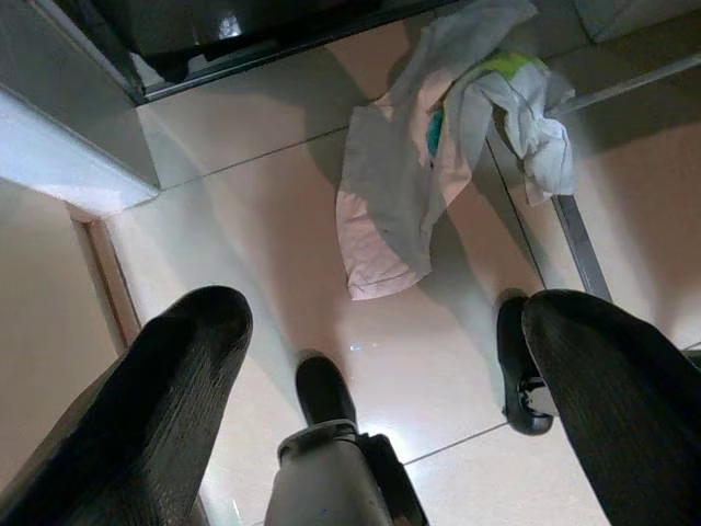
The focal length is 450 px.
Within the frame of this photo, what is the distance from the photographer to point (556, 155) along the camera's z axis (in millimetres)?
607

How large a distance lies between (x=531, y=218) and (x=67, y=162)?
584 mm

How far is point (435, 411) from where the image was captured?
0.64 metres

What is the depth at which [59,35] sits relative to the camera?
1.472ft

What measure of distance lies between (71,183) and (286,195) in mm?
260

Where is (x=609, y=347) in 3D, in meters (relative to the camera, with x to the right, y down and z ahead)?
(0.042, 0.014, 0.074)

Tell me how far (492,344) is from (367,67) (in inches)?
17.20

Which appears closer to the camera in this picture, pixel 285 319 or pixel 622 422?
pixel 622 422

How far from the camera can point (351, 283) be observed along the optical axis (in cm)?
63.1

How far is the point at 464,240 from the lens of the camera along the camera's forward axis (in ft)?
2.11

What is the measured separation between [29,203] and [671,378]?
0.55 meters

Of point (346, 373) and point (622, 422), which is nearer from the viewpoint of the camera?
point (622, 422)

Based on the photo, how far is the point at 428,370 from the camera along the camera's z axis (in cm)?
64.0

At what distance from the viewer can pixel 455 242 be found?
0.64 metres

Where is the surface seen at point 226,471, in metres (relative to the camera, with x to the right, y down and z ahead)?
(-0.181, 0.291, 0.625)

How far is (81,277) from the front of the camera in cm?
55.4

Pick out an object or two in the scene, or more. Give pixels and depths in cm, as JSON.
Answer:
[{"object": "fallen garment", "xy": [406, 164], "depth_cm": 62.6}]
